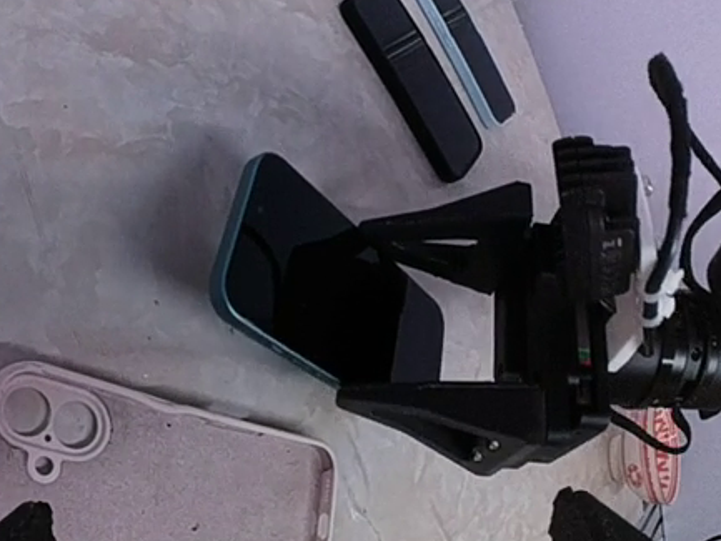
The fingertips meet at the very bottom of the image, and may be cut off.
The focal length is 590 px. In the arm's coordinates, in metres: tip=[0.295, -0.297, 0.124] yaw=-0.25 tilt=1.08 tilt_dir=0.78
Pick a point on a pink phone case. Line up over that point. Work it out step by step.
Pink phone case: pixel (185, 506)
Where the gripper would land: (60, 504)
Gap right in the image ≈ 0.049 m
Gap up in the image ≈ 0.000 m
Image right, in the arm's axes = (cos(yaw), sin(yaw)) = (cos(-0.25), sin(-0.25)) = (0.969, -0.247)
Image up, in the arm's axes = (-sin(yaw), cos(yaw)) = (0.247, 0.969)
Move = gap right * image right + gap up * image up = 0.049 * (0.969, -0.247) + 0.000 * (0.247, 0.969) = (0.047, -0.012) m
New position = tip + move = (0.295, -0.297) + (0.047, -0.012) = (0.342, -0.309) m
Length of the move = sqrt(0.047^2 + (-0.012)^2) = 0.049 m
Lined up before the move (within 0.02 m)? 0.049 >= 0.02, so no
